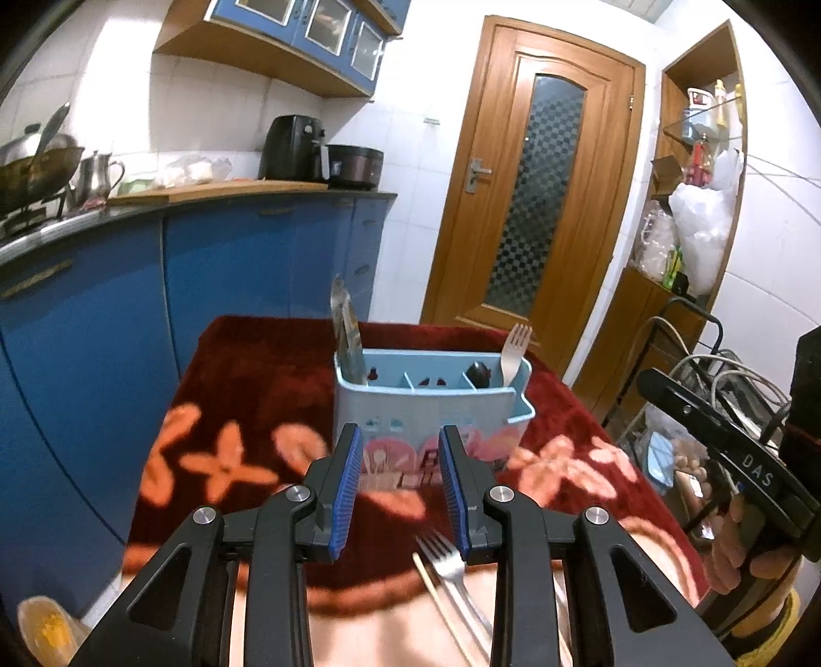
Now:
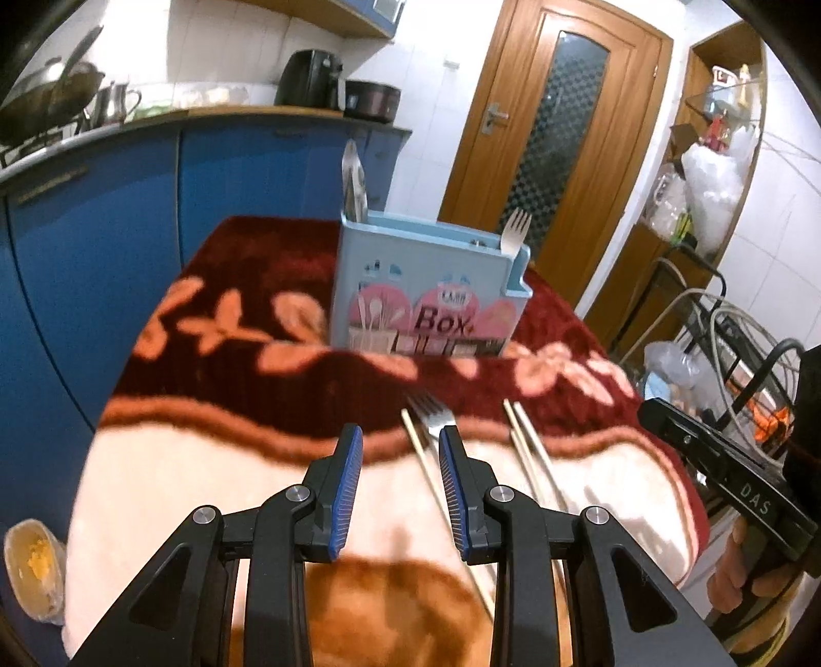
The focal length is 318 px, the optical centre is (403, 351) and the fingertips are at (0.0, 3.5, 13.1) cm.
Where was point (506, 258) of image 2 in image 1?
[509, 391]
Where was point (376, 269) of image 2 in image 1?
[377, 424]
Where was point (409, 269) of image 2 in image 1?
[411, 421]
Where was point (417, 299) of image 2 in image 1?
[420, 445]
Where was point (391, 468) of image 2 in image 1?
[406, 609]
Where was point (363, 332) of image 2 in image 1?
[368, 476]
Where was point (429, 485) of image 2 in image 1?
[443, 621]
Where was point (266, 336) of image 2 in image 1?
[270, 475]
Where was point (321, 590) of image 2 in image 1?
out of view
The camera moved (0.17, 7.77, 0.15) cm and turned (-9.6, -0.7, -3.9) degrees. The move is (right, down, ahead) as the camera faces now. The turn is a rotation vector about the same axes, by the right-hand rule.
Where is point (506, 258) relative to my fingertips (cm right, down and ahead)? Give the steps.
Match in image 1: (509, 391)
Lens distortion: too large to triangulate
Estimated depth ≈ 25.5 cm
Right of the camera ≈ 8.8 cm
Down from the camera ≈ -8.0 cm
From the fingertips = (right, down, depth) − fingertips = (8.8, -8.0, 25.5) − (0.0, 3.5, 13.1) = (8.8, -11.5, 12.4) cm
Would the fingertips close on that exact spot? no
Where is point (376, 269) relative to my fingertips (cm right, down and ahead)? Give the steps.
Match in image 1: (377, 424)
Lens distortion: small
Corrected for the turn = (377, 424) rotated by (9.6, 0.7, 3.9) degrees = (378, 368)
Parallax in y = 368 − 269 = 99 px
Pixels from centre = 368 − 351 = 17 px
Depth = (focal length × move down − pixels from centre × move ahead) / parallax = (318 × 7.77 − 17 × 0.15) / 99 = (2470.86 − 2.55) / 99 = 2468.31 / 99 = 24.9 cm
Right of the camera = (x − centre x) × depth / focal length = (376 − 403) × 24.9 / 318 = -2.1 cm
Down from the camera = (y − centre y) × depth / focal length = (269 − 351) × 24.9 / 318 = -6.4 cm
From the fingertips = (right, down, depth) − fingertips = (-2.1, -6.4, 24.9) − (0.0, 3.5, 13.1) = (-2.1, -9.9, 11.8) cm
Would the fingertips close on that exact spot? no
